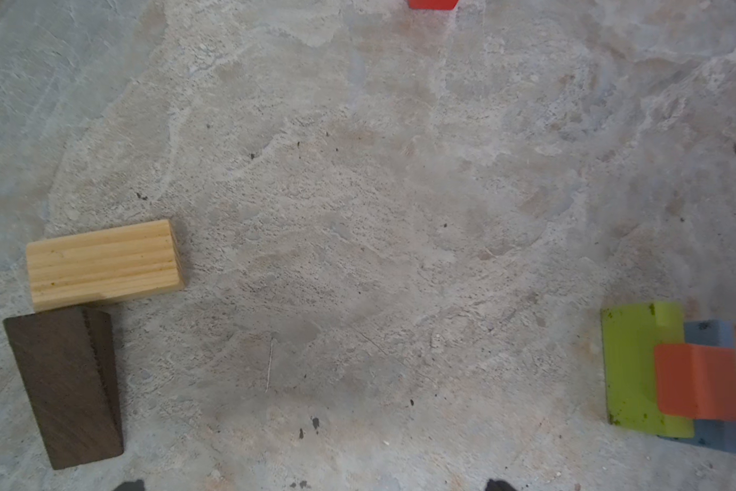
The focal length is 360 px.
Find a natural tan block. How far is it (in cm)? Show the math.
Position in the image: (109, 266)
Edge pixels: (97, 231), (110, 302)
Size in pixels = √((110 - 97)² + (302 - 231)²) = 72 px
Real size ≈ 3.0 cm
Depth = focal length × real size / size in pixels = 360 × 3.0 / 72 = 15.0 cm
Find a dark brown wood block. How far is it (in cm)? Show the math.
Position in the image: (60, 341)
Edge pixels: (55, 311), (80, 464)
Size in pixels = √((80 - 55)² + (464 - 311)²) = 155 px
Real size ≈ 6.4 cm
Depth = focal length × real size / size in pixels = 360 × 6.4 / 155 = 14.9 cm
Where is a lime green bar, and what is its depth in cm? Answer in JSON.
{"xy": [639, 325], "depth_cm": 18.2}
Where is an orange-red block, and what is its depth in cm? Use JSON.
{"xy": [696, 370], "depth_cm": 15.4}
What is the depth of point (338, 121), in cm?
19.9
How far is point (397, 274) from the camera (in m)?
0.19
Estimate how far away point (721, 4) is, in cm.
25.3
